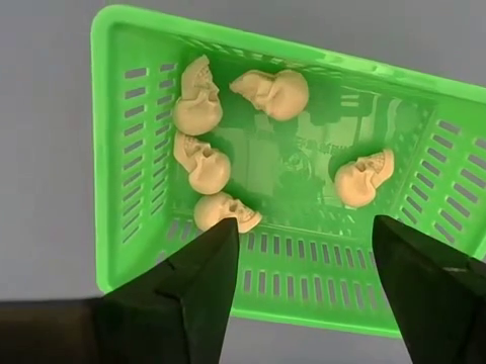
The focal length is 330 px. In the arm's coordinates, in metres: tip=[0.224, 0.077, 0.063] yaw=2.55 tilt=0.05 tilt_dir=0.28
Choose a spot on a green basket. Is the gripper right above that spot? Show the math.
Green basket: pixel (120, 120)
Going straight down, the gripper lands at: (297, 166)
Offset right in the image ≈ -0.064 m
Offset up in the image ≈ 0.035 m
Image right, in the arm's axes = (cos(yaw), sin(yaw)) = (cos(2.55), sin(2.55)) = (-0.830, 0.558)
Image up, in the arm's axes = (-sin(yaw), cos(yaw)) = (-0.558, -0.830)
Move = offset right × image right + offset up × image up = -0.064 × (-0.830, 0.558) + 0.035 × (-0.558, -0.830) = (0.034, -0.065) m
Goal = tip + move = (0.224, 0.077) + (0.034, -0.065) = (0.258, 0.012) m
Length of the move = √(0.034² + (-0.065)²) = 0.073 m
Lined up (within 0.02 m)? 0.073 ≥ 0.02, so no
